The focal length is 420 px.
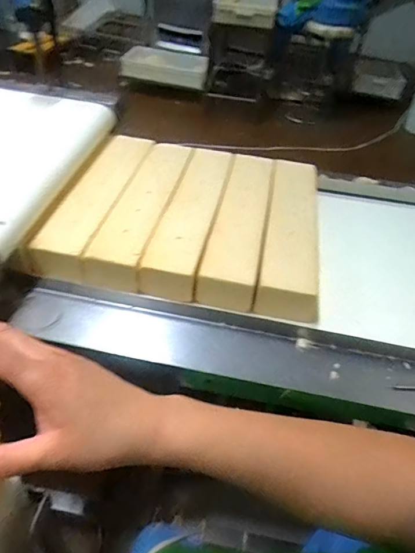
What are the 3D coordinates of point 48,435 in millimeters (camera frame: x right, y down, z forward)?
(-94, 94, 249)

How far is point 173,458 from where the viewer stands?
0.27 m

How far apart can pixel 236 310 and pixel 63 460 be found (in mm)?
354

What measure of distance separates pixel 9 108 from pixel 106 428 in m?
0.73

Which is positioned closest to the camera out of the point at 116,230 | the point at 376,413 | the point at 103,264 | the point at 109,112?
the point at 376,413

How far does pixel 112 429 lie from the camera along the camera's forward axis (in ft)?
0.85

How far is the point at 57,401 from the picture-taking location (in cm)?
25.3

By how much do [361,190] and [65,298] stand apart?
61.1cm

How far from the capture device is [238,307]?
57.8cm

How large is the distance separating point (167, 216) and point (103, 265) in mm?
140

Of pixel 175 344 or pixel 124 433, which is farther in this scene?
pixel 175 344

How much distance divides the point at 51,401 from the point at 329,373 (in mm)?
365

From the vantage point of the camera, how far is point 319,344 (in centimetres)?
55.1

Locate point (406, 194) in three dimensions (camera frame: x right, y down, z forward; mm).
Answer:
(386, -159, 815)

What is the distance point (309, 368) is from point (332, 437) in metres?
0.21

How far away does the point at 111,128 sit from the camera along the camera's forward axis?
832 mm

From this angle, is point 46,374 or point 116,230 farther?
point 116,230

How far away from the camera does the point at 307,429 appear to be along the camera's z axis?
1.025ft

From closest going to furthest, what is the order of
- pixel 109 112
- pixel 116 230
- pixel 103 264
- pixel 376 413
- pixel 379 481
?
1. pixel 379 481
2. pixel 376 413
3. pixel 103 264
4. pixel 116 230
5. pixel 109 112

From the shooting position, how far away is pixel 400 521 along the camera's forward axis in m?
0.29

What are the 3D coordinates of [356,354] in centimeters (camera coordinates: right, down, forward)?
(19.3, 10.1, 54.6)

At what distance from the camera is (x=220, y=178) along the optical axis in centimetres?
72.9

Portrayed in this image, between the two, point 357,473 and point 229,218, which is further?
point 229,218
